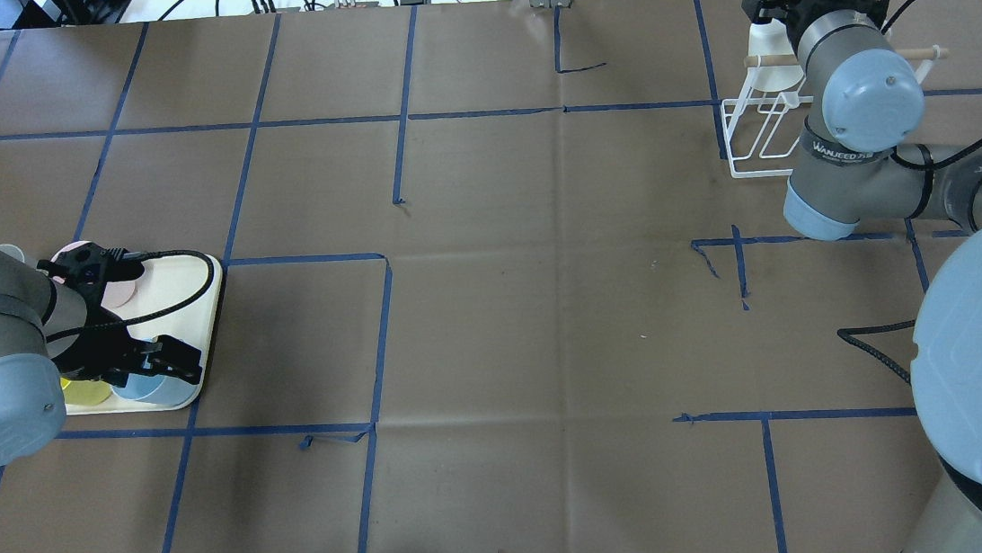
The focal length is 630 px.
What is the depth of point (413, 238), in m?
0.906
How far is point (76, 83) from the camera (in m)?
1.072
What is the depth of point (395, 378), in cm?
82.1
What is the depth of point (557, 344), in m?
0.829
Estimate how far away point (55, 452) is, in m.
0.804
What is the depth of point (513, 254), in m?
0.887
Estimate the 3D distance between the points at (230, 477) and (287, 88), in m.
0.609
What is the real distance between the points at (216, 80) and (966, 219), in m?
1.097
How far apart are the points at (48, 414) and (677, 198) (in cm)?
74.0
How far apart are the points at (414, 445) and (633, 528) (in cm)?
28.3
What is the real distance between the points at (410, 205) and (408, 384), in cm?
26.9
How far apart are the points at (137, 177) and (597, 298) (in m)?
0.743
